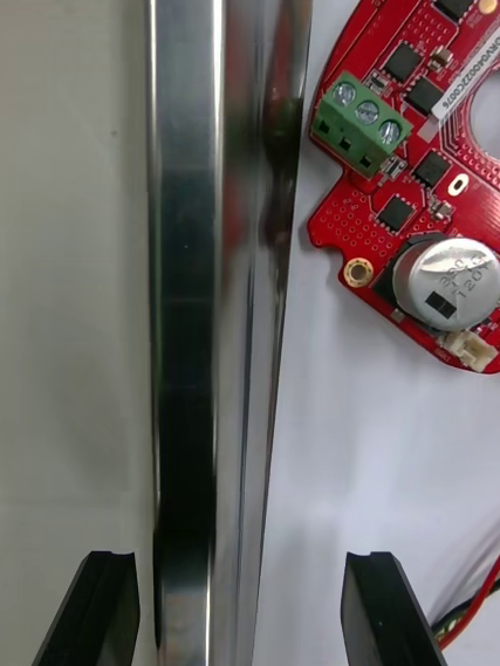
> Find the distance between the point at column 81, row 83 and the camera.
Approx. 91 millimeters
> Estimate how far from the lens the point at column 24, row 107 is.
Approx. 92 millimeters
> How much farther away does the point at column 146, row 548 sit than the point at column 282, row 104?
Approx. 33 millimeters
> Depth to the point at column 300, row 652, please.
Approx. 129 millimeters
> By what amount is the point at column 97, row 461 deeper than the round red circuit board seen at column 416, row 203?
Approx. 21 millimeters
> how far between the point at column 146, row 548 and the round red circuit board seen at column 416, row 203
Approx. 107 millimeters
> I want to know how far the point at column 56, row 434 is from the camera.
Approx. 112 millimeters
> The point at column 81, row 83 is how far from the point at column 300, row 652?
Approx. 154 millimeters
